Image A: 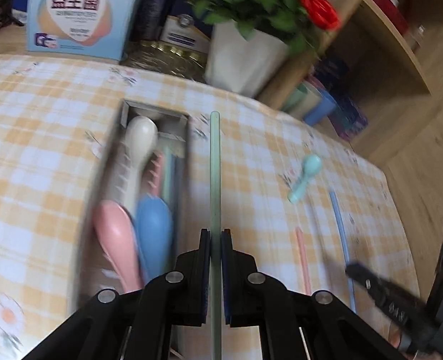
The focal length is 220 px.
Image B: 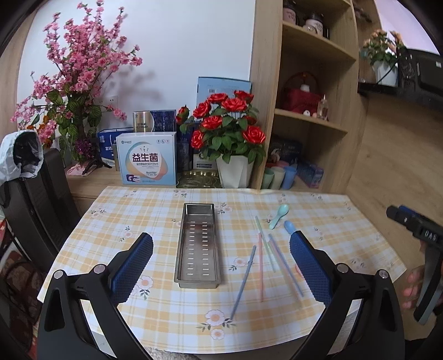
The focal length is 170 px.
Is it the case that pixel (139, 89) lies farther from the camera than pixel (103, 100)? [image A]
Yes
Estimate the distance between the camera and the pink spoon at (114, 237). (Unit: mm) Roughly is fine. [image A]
186 millimetres from the camera.
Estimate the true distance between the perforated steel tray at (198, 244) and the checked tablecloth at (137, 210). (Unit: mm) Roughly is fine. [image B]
They're about 258 millimetres apart.
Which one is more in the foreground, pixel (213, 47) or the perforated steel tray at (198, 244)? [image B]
The perforated steel tray at (198, 244).
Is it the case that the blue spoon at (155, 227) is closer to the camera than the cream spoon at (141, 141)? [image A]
Yes
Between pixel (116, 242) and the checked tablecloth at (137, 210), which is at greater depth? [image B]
The checked tablecloth at (137, 210) is more distant.
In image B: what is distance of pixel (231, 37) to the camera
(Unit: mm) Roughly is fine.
685 millimetres.
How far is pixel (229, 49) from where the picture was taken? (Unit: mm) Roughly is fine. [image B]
Looks like 723 millimetres.
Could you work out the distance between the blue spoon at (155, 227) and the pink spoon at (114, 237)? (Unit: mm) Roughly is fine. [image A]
They're about 42 millimetres apart.
